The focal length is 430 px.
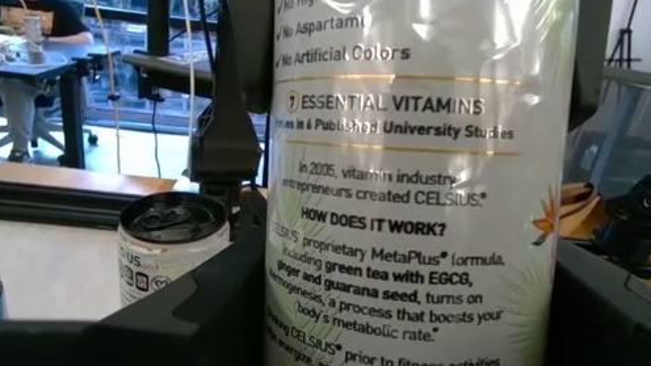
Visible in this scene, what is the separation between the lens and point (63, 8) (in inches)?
97.29

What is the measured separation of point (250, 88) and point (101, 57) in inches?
88.08

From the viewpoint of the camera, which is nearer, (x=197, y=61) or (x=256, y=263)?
(x=256, y=263)

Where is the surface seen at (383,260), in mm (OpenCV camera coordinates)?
(9, 11, 63)

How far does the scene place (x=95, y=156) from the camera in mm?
2391

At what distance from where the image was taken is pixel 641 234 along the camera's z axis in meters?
0.598

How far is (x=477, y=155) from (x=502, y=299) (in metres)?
0.023

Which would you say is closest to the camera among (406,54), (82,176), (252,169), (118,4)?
(406,54)

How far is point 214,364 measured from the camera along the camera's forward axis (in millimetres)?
71

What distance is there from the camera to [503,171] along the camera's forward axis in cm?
6.2

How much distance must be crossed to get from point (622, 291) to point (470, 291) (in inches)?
1.02

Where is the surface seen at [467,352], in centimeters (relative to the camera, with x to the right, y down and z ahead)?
(2.1, 2.5, 6.4)

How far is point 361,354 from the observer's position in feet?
0.214

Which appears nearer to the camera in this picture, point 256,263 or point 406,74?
point 406,74

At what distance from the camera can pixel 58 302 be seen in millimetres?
433

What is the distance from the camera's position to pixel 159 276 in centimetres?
20.8

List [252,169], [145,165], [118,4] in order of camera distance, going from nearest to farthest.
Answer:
[252,169]
[145,165]
[118,4]

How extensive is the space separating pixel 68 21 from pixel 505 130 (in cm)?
302.2

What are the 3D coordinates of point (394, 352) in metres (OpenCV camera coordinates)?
(0.010, 0.025, 0.064)

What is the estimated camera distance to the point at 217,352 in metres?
0.070

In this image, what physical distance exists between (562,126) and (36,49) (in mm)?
2243

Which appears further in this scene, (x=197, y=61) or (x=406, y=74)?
(x=197, y=61)

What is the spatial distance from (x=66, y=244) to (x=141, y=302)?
21.13 inches
